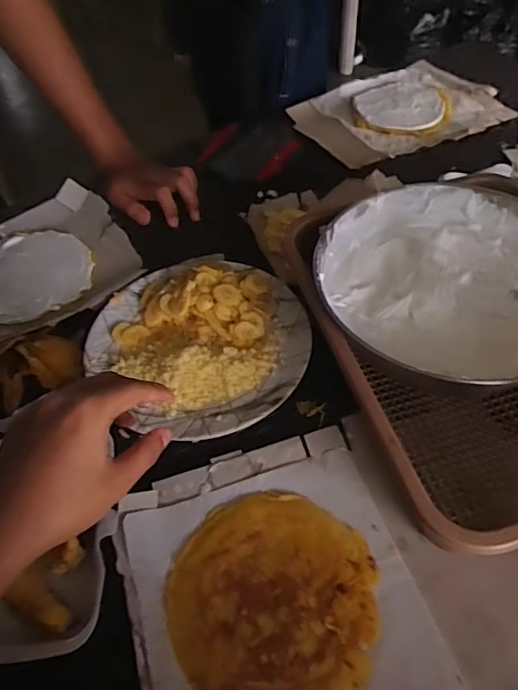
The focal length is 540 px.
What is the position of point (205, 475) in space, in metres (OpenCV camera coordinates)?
(-0.045, 0.110, 0.452)

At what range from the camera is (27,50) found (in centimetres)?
57.1

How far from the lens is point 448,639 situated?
1.219 ft

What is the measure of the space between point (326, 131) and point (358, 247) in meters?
0.301

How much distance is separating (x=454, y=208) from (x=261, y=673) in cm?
44.4

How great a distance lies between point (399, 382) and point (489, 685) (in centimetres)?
24.1

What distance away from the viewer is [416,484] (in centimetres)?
35.5

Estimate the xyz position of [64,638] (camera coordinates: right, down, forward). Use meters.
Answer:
(-0.134, 0.202, 0.370)

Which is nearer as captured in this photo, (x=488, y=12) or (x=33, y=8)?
(x=33, y=8)

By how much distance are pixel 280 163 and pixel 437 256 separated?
33.4 cm

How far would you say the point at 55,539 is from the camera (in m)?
0.305

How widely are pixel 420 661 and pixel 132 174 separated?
58.2 cm

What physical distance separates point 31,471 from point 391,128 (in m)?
0.670

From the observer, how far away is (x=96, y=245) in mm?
652

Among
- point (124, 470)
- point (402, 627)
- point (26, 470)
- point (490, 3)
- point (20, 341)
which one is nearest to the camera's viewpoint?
point (26, 470)

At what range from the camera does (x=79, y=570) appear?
0.400 m

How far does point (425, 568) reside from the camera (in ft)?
1.310

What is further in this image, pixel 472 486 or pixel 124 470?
pixel 472 486

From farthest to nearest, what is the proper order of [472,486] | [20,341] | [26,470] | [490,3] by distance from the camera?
[490,3] → [20,341] → [472,486] → [26,470]

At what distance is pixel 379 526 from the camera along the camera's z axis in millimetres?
429

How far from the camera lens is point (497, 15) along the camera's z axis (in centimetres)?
207.5

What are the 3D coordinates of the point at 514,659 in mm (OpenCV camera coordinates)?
(173, 214, 365)
